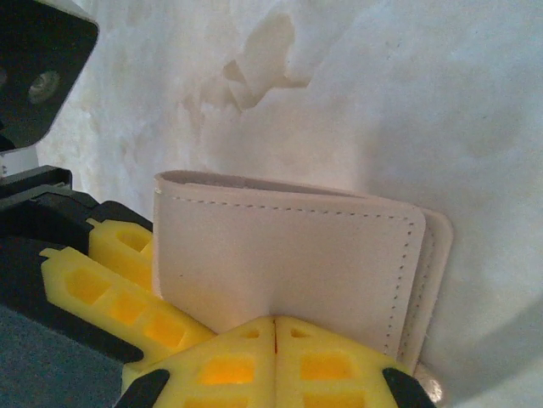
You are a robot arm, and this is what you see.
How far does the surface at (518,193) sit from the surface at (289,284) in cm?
approx 5.5 centimeters
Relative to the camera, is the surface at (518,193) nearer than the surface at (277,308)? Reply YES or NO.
YES
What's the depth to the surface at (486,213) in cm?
Maybe 7.4 centimeters.
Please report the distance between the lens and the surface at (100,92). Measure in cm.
Maybe 25.0 centimeters.
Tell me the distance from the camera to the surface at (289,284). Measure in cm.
8.7 centimeters.
